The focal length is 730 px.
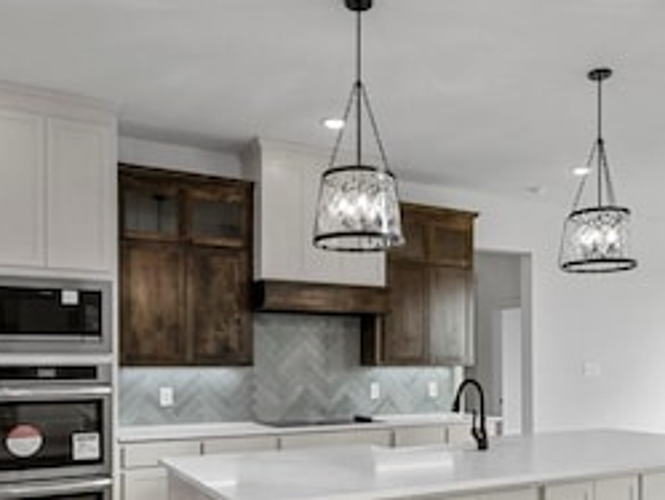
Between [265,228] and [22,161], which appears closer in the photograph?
[22,161]

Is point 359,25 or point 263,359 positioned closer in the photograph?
point 359,25

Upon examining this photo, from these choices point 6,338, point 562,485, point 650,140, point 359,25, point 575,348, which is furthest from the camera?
point 575,348

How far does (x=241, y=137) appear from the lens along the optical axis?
16.9ft

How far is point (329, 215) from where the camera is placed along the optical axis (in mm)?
2954

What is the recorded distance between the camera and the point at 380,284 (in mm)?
5402

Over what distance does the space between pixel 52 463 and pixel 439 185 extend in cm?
383

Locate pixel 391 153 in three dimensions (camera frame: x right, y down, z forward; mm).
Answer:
(440, -655, 5467)

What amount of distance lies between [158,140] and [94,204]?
0.97 m

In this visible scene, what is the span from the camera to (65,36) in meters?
3.68

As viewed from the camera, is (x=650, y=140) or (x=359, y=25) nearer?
(x=359, y=25)

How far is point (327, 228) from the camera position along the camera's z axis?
9.80ft

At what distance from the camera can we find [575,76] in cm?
395

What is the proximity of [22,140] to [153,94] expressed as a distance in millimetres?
755

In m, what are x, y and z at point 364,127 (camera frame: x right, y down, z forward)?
(0.22, -0.74, 4.82)

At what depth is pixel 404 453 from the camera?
3.12 m

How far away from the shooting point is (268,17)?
3.44m

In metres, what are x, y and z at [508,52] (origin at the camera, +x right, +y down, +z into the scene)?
(0.86, -0.92, 3.69)

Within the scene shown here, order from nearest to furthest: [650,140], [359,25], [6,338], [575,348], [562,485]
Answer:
[562,485] → [359,25] → [6,338] → [650,140] → [575,348]

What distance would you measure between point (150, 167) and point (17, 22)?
5.36ft

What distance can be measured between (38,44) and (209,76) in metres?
0.83

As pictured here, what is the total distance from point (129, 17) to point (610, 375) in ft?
18.3

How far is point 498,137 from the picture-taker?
5.05 meters
